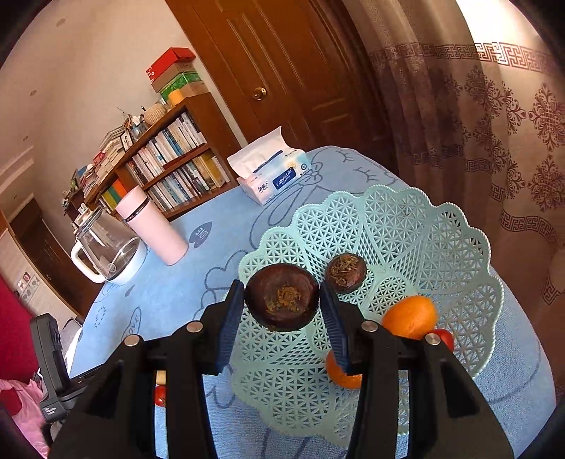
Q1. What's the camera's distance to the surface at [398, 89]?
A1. 21.6 inches

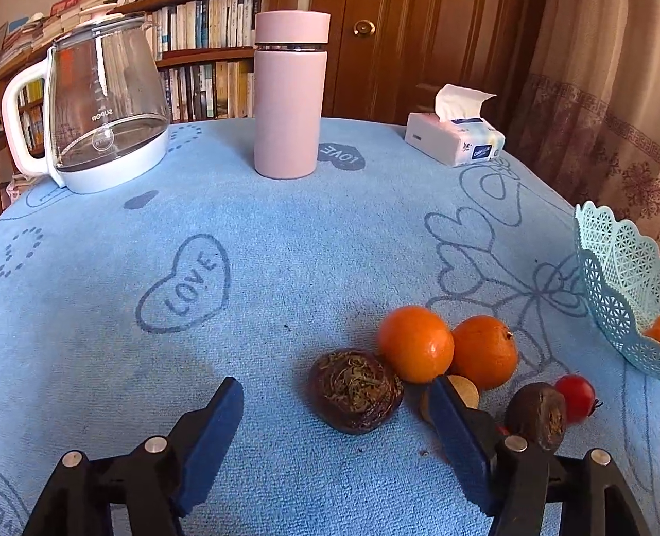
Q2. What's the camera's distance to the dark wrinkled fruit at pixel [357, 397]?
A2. 4.7 inches

